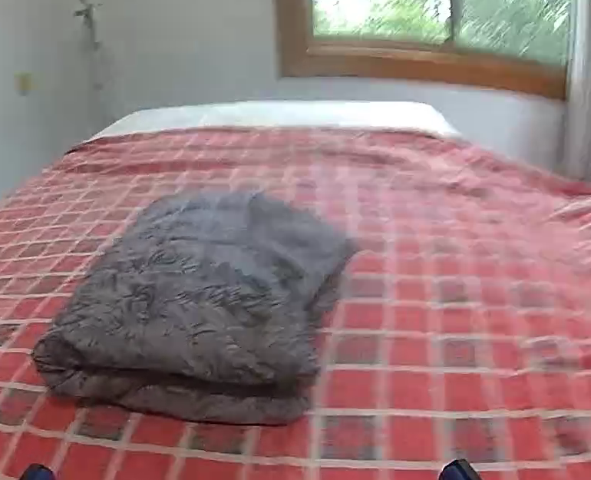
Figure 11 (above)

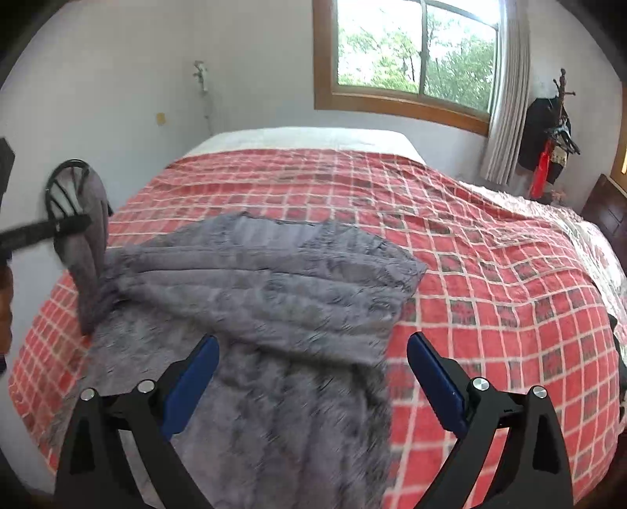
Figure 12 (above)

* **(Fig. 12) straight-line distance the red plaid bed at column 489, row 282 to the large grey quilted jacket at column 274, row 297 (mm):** 354
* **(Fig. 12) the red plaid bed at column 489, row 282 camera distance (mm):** 333
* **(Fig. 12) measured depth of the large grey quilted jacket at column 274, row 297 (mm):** 283
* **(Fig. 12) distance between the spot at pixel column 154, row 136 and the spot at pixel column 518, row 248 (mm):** 1905
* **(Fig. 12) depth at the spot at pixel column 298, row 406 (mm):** 203
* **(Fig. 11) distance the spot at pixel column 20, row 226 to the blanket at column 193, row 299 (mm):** 551
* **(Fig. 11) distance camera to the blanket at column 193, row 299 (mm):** 310
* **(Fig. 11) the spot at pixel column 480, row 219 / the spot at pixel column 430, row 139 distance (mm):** 416
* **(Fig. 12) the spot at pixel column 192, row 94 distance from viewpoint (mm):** 1351
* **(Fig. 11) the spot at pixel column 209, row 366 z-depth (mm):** 286
